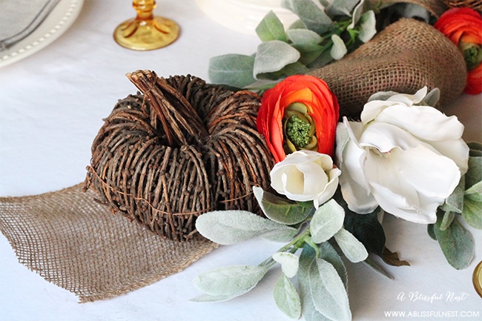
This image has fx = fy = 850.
**Based on this photo, what's the distance between the green fuzzy leaf seen at (236, 226) and the point at (76, 243)? Measure in millimeters. Leave out the unit.**
178

**Please tell me the depth of the green fuzzy leaf seen at (236, 226) as seen from the camera. Measure in millimeters. Leave out the unit.**
789

**Under 340mm from the camera, the green flower center seen at (299, 129)? Answer yes or no.**
no

**What's the z-distance of the orange ranunculus flower seen at (299, 116) from the camera? Measure in millimeters. Leave out the unit.**
817

**I'd like to know the distance between the green flower center seen at (299, 129) and the orange ranunculus flower seen at (299, 116). Measure in millimeters. Leave out the unit.**
13

